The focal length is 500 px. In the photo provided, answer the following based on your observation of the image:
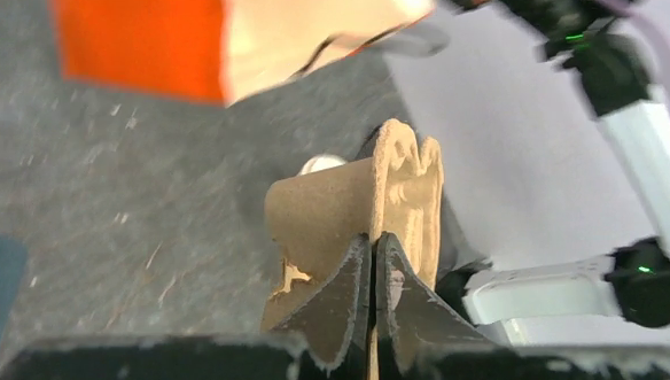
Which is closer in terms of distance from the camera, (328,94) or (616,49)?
(616,49)

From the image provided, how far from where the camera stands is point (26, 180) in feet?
1.798

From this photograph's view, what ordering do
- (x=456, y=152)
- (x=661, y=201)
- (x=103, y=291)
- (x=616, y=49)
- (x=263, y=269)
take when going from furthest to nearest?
1. (x=456, y=152)
2. (x=263, y=269)
3. (x=103, y=291)
4. (x=661, y=201)
5. (x=616, y=49)

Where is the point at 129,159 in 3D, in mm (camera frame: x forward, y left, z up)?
(627, 249, 38)

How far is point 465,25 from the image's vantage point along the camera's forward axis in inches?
38.33

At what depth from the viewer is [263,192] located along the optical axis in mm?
731

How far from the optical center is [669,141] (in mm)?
450

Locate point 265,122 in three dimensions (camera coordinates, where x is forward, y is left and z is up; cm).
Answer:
(79.0, 10.7, 10.7)

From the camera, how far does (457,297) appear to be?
0.680 meters

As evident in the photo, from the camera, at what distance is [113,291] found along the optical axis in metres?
0.556

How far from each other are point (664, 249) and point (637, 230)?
1.156 ft

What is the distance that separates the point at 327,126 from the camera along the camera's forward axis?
0.878 meters

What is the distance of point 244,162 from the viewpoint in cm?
73.3

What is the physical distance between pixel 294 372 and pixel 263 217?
68.5 cm

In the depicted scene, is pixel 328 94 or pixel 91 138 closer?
pixel 91 138

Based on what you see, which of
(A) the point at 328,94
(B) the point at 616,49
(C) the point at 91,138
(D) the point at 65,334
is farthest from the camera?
(A) the point at 328,94

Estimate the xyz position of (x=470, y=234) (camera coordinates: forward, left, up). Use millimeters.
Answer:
(1034, -290, -95)

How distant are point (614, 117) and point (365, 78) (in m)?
0.610

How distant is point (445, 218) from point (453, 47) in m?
0.353

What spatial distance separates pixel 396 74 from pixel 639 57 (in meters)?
0.681

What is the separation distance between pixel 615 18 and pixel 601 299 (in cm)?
31.2

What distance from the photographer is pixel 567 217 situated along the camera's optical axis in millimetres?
883

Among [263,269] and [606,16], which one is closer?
[606,16]
